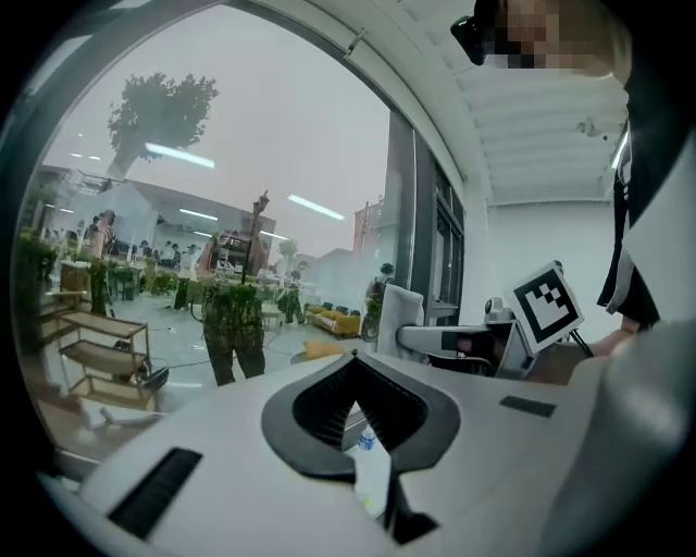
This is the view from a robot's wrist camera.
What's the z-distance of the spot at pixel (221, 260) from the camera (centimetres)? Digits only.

51.4

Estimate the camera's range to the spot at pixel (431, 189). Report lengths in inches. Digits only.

35.6

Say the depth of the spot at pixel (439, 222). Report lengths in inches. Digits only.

45.6

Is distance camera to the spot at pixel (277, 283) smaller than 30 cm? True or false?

false

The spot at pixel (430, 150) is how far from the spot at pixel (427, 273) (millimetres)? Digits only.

882

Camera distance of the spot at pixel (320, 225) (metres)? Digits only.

0.778

